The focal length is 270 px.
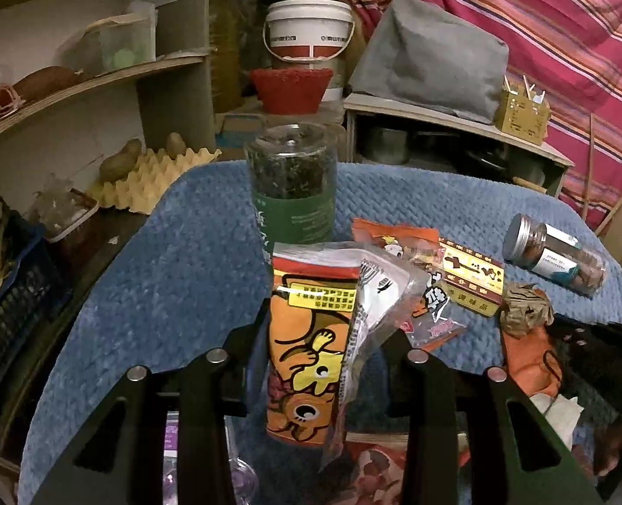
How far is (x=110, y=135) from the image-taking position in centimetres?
53.2

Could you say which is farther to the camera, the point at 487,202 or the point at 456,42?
the point at 456,42

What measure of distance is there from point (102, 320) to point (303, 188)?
21.0cm

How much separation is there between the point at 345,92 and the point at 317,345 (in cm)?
97.3

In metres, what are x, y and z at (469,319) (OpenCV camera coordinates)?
(0.136, 0.059, 0.201)

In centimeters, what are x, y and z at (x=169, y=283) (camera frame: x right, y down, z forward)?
(-12.8, 2.9, 22.2)

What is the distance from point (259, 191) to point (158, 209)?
0.240 metres

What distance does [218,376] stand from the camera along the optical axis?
0.071m

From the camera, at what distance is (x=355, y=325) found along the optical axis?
9.4 centimetres

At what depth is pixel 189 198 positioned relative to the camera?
32.8 cm

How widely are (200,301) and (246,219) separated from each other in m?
0.114

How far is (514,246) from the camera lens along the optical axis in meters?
0.232

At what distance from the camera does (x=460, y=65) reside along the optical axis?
54.7 centimetres

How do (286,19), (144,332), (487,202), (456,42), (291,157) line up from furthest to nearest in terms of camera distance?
(286,19) → (456,42) → (487,202) → (144,332) → (291,157)

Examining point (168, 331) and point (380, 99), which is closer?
point (168, 331)

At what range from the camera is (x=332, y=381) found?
9.2cm

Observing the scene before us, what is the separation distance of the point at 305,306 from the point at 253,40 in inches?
40.00

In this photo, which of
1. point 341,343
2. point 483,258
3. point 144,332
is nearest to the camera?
point 341,343

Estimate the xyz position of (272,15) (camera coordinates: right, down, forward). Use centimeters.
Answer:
(-13.1, -76.7, 62.8)

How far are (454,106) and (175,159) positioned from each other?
2.647ft

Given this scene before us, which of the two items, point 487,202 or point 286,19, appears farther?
point 286,19

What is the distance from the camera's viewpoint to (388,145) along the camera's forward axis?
77.6 cm

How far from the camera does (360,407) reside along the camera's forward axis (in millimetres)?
153
